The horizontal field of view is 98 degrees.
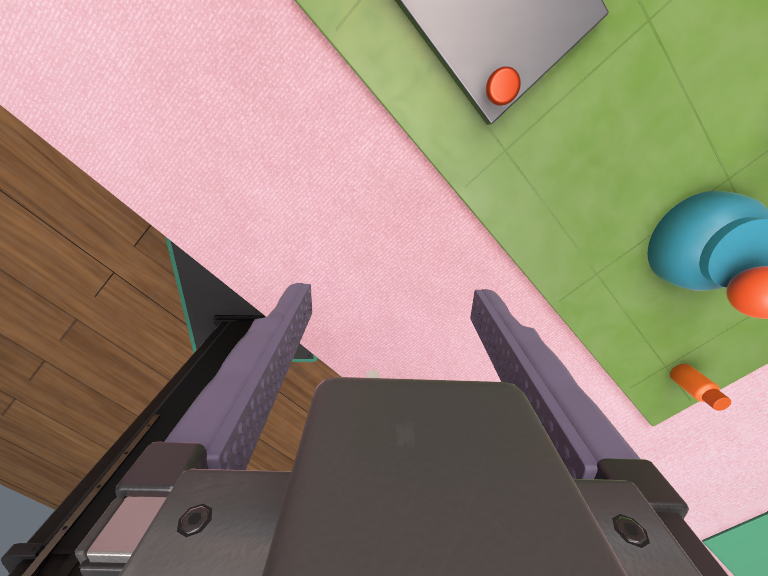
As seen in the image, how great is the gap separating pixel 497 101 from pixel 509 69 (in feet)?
0.08

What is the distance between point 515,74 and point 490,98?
24 millimetres

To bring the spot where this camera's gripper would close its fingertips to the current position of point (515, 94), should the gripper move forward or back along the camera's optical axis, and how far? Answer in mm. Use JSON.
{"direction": "forward", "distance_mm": 106}

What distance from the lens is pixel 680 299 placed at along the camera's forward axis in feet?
1.29

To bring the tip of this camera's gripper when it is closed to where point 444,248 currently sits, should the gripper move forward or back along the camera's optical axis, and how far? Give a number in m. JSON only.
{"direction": "forward", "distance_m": 0.204}

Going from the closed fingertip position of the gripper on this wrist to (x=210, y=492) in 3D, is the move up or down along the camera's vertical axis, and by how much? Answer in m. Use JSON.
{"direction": "down", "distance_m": 0.027}

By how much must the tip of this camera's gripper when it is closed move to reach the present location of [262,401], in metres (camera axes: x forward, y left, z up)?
(-0.069, 0.041, -0.027)

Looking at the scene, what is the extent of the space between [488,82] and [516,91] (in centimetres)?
2.4

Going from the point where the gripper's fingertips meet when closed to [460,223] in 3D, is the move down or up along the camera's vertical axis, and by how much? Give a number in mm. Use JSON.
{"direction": "up", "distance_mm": 77}

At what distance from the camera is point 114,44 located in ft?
0.96

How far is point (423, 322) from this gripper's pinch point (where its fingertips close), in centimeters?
24.8

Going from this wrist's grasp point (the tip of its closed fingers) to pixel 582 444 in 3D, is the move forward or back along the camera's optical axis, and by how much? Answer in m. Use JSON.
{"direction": "back", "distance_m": 0.089}

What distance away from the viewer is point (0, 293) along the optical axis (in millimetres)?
1230

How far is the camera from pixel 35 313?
1.26 metres

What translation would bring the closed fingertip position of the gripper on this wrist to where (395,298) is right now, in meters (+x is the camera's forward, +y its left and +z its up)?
(0.228, -0.010, -0.006)

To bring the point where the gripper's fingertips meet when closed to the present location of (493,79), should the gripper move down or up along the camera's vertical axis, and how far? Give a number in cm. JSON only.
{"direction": "up", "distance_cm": 17.7}

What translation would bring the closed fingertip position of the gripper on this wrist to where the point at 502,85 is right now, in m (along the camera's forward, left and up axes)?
(0.103, -0.093, 0.173)

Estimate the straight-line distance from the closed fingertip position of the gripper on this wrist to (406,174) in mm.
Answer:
212

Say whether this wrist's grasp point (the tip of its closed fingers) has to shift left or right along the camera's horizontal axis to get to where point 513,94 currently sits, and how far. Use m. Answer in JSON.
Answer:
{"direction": "right", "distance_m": 0.103}

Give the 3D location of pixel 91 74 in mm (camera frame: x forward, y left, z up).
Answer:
(302, 266, 194)
